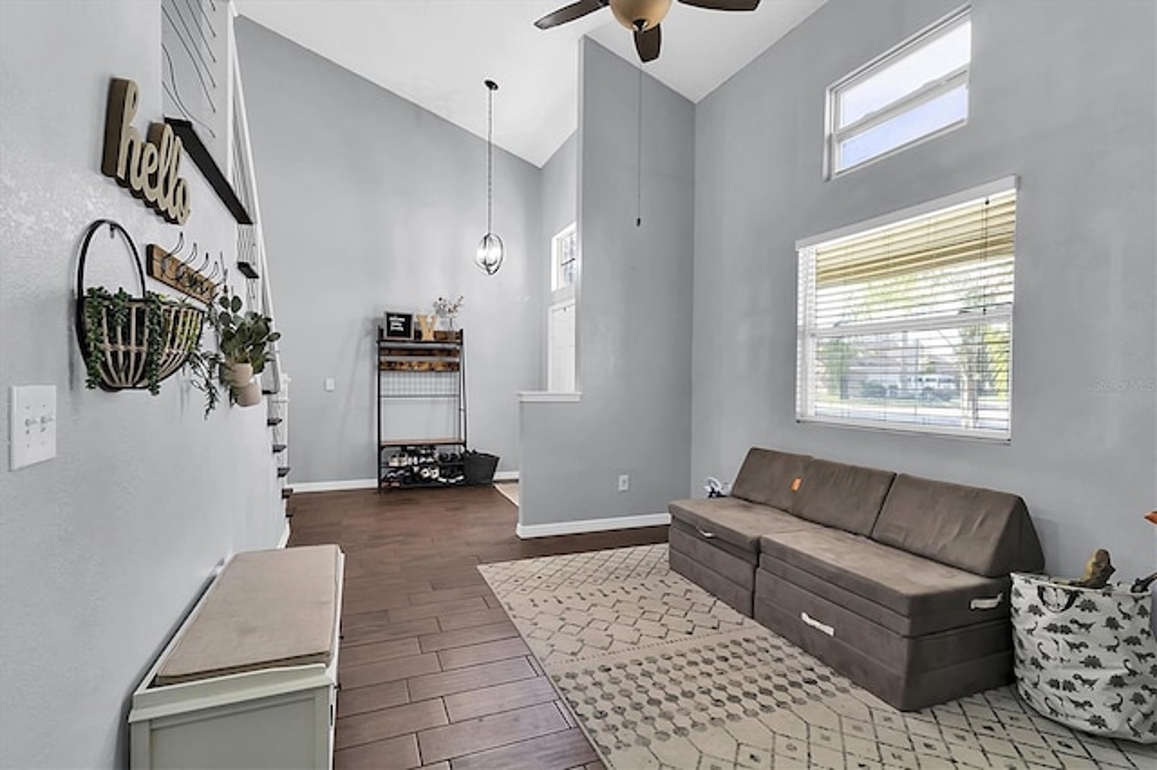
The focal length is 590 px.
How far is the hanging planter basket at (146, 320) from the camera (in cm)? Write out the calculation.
Edge pixels: (112, 220), (112, 392)
Actual span ≈ 33.6 cm
Span in the image = 392 − 220 = 172 px
Depth = focal length × actual span / span in the image = 590 × 33.6 / 172 = 115.3 cm
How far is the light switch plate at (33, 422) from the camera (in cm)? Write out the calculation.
Edge pixels: (32, 384), (32, 465)
Actual span ≈ 12.6 cm
Span in the image = 465 − 384 = 81 px
Depth = focal length × actual span / span in the image = 590 × 12.6 / 81 = 91.8 cm
